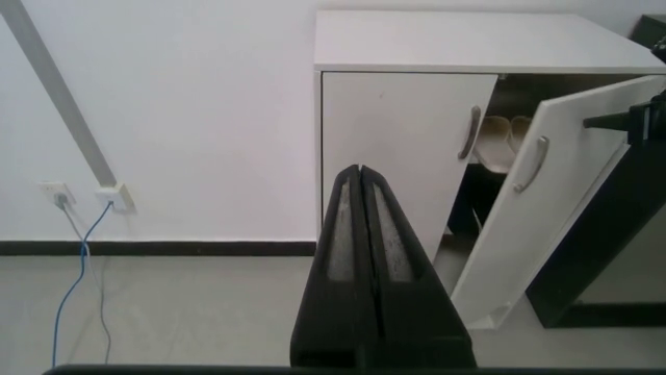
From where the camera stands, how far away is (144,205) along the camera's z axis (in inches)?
42.37

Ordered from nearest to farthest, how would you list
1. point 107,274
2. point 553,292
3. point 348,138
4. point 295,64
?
point 348,138 → point 295,64 → point 553,292 → point 107,274

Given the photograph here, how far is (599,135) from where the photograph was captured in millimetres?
555

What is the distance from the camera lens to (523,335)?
107.8 centimetres

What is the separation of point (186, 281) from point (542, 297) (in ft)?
3.788

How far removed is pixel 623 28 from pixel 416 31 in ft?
1.813

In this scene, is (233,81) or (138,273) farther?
(138,273)

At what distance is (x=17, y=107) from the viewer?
0.853m

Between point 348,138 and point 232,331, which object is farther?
point 232,331

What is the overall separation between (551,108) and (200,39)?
69.3 centimetres

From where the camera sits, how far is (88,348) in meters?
1.017

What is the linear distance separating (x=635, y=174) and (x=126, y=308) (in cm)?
143.6

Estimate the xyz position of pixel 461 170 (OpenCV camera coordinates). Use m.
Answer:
(0.236, -0.040, 0.623)

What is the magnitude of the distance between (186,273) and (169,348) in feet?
0.818

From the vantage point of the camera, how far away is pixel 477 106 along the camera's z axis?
53.6 centimetres

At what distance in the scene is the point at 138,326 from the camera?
1.061 meters

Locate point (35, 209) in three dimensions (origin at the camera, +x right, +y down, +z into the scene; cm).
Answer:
(-94.4, 5.7, 108.4)

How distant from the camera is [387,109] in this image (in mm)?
534

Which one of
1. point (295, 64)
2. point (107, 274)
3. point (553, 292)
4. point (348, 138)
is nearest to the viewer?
point (348, 138)

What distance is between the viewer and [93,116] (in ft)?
2.837

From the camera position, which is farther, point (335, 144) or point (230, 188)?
point (230, 188)

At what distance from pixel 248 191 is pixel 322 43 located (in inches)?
23.77

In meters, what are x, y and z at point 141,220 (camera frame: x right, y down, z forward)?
(-0.626, 0.092, 1.119)
